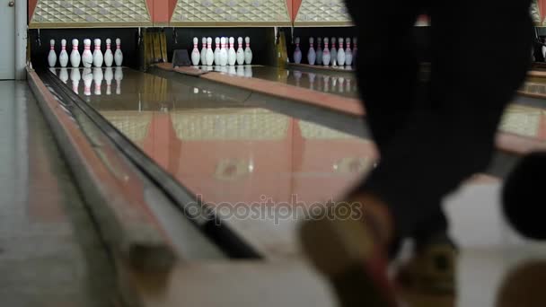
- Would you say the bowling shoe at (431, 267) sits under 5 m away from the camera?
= Yes
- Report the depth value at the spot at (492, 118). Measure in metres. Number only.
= 2.58
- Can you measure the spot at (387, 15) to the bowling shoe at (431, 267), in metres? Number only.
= 0.56
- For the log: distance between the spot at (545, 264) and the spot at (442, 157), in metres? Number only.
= 0.50
